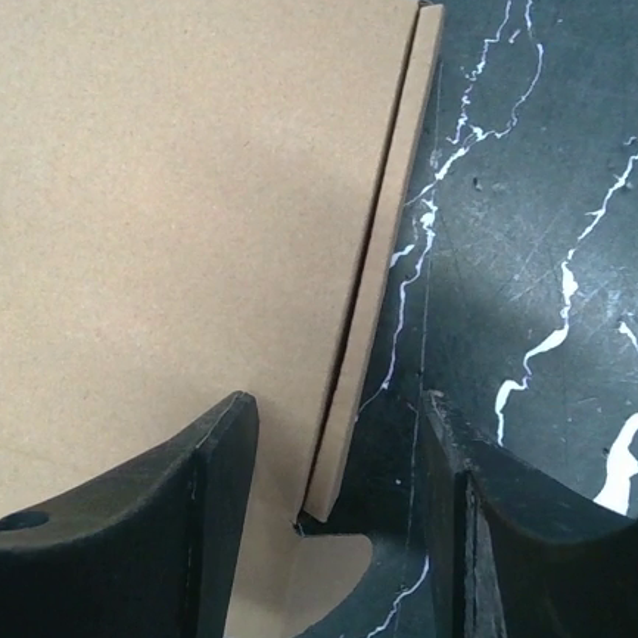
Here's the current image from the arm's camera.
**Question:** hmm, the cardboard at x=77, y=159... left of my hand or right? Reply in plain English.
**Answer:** Relative to my fingers, the cardboard at x=77, y=159 is on my left.

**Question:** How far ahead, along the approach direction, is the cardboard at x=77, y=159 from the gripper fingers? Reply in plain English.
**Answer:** The forward distance from the fingertips along the gripper's pointing direction to the cardboard at x=77, y=159 is 2.1 in.

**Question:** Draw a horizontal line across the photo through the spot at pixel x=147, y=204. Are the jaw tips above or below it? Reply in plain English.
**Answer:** In the photo, the jaw tips are below the spot at pixel x=147, y=204.

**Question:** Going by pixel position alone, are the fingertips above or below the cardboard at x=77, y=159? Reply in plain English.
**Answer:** The fingertips appear below the cardboard at x=77, y=159 in the image.

